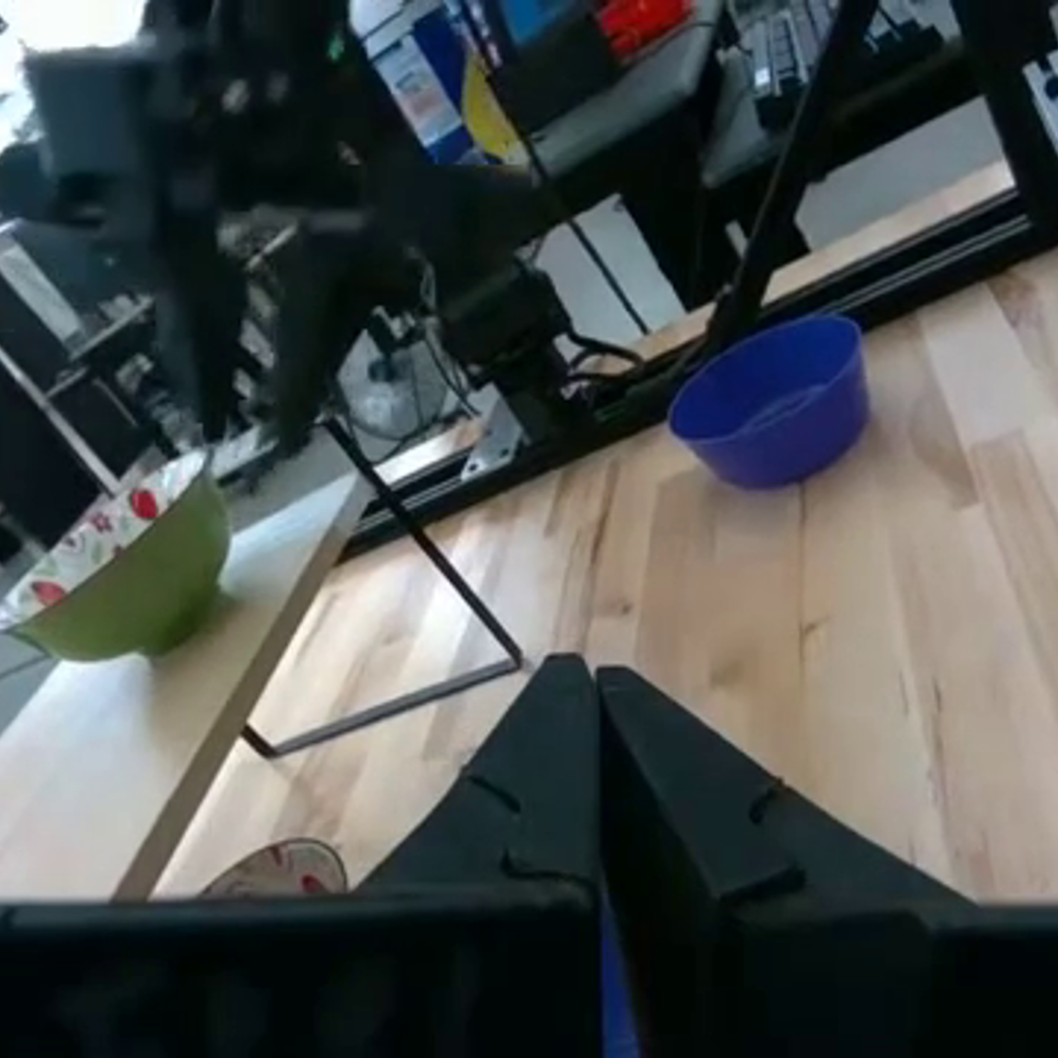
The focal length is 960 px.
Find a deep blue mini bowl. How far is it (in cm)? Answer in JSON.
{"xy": [780, 445], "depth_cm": 50.9}
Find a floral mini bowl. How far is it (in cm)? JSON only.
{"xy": [113, 601], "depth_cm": 39.3}
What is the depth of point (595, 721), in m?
0.089
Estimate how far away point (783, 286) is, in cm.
69.4
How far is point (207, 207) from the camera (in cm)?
31.1
